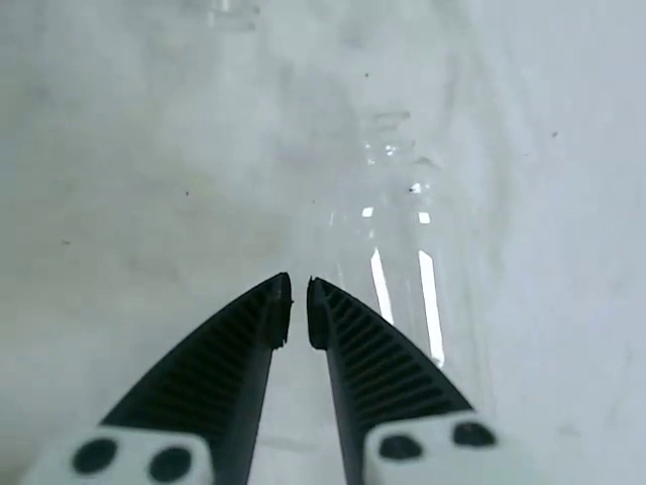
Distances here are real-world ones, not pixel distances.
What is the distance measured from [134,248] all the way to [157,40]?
6.5cm

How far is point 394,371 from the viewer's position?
0.317 ft

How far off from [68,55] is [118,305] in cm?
7.9

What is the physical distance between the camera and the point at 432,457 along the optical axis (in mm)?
74

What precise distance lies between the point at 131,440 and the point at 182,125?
10.0 cm

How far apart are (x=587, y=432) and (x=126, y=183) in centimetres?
20.0

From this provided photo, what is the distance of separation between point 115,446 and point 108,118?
10.4 centimetres

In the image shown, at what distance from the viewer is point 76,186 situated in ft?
0.471

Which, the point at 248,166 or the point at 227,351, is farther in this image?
the point at 248,166

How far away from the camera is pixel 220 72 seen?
0.474 ft

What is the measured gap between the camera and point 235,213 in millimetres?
153

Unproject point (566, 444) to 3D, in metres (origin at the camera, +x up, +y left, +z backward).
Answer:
(-0.081, -0.095, -0.184)

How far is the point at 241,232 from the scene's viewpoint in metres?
0.154

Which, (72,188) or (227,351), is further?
(72,188)

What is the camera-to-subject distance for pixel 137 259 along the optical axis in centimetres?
15.0

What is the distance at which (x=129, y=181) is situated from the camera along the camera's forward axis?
14.6cm

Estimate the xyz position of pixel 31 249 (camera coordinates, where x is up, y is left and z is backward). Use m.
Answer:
(-0.002, 0.095, -0.144)

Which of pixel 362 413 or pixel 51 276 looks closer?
pixel 362 413

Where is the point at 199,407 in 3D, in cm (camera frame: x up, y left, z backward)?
(-3.1, 2.5, -8.7)

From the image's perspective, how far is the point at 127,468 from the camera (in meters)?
0.069
